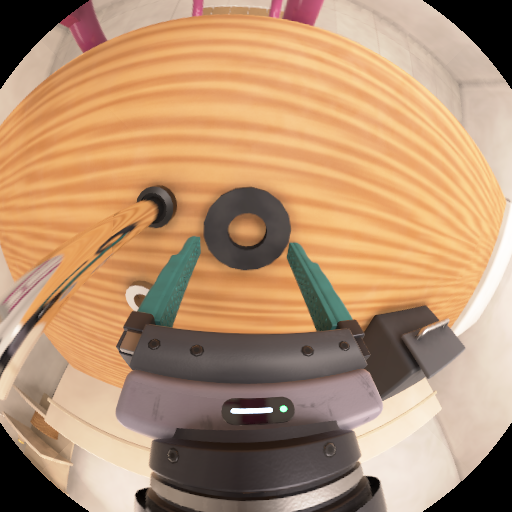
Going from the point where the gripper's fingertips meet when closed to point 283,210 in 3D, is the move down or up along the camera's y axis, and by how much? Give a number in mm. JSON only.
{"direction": "up", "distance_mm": 37}

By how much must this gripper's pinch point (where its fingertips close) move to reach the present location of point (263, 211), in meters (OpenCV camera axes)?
(0.018, -0.035, 0.007)

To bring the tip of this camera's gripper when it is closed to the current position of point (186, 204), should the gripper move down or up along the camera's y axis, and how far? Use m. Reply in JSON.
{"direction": "up", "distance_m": 0.045}

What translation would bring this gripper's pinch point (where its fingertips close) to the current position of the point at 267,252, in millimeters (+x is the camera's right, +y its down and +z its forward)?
(23, 4, 28)

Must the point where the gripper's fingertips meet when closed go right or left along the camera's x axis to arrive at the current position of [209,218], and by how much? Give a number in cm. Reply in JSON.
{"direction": "left", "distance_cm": 3.5}

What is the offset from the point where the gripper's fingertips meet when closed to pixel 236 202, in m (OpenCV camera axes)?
(-0.008, -0.043, 0.001)

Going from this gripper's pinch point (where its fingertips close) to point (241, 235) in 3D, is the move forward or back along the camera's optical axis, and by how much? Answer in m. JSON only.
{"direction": "forward", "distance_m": 0.027}

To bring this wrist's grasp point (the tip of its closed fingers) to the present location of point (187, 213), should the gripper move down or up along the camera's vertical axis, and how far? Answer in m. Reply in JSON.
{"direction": "up", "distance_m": 0.036}

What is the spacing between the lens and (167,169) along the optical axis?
15.5 cm

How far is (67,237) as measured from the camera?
170mm

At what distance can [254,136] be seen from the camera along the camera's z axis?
0.488 ft

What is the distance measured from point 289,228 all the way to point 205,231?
3.36 inches

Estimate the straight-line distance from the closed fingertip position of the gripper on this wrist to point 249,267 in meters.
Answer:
0.041

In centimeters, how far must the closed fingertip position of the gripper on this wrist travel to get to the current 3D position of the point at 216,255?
4.1

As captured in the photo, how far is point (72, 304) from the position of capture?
22.8 centimetres

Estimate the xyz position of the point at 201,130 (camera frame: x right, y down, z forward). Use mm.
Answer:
(-52, -119, 141)

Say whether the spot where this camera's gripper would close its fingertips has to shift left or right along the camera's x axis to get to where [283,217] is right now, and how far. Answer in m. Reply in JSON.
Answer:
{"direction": "right", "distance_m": 0.038}

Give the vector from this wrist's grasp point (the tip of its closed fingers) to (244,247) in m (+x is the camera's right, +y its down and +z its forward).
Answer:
(-0.002, -0.001, 0.030)

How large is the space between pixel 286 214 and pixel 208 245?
8.6 cm

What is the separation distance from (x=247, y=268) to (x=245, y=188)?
0.086m
